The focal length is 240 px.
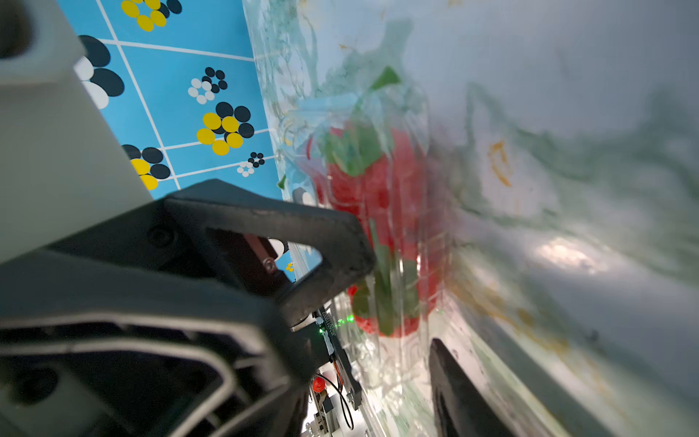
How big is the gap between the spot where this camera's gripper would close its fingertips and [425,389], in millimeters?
73

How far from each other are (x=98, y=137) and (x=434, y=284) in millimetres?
135

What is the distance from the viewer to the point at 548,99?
0.056 m

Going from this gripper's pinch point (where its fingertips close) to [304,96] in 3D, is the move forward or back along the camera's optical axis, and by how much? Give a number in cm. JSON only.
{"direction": "forward", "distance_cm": 10.2}

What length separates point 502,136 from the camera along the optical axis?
67mm

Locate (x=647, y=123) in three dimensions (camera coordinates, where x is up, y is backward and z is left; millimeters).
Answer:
(15, -44, -51)

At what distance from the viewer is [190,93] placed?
1.339ft

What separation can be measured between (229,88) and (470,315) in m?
0.500

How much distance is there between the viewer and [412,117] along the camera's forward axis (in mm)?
95

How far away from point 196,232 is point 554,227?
11.3 centimetres

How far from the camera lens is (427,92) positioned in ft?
0.282

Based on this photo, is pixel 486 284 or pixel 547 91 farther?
pixel 486 284

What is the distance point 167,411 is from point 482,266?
0.102 m

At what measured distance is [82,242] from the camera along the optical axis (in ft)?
0.239

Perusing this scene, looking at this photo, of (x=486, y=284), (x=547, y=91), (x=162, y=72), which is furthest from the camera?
(x=162, y=72)

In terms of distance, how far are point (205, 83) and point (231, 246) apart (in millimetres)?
441

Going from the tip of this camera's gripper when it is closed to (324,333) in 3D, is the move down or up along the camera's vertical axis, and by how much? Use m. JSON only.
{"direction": "down", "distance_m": 0.129}

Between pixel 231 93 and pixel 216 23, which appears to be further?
pixel 231 93

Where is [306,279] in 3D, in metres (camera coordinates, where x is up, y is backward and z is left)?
(-0.019, -0.076, 0.017)

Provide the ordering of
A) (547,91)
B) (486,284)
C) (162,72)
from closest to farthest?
(547,91) < (486,284) < (162,72)

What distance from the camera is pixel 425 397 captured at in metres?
0.144

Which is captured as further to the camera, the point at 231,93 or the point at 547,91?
the point at 231,93

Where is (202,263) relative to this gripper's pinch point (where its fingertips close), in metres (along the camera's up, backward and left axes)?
(0.032, -0.005, 0.067)

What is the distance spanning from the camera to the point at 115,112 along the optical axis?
37.5 cm

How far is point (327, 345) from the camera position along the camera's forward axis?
1.272ft

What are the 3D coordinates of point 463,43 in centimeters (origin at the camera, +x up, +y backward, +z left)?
(4.6, -7.0, -2.9)

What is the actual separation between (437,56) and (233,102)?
1.546ft
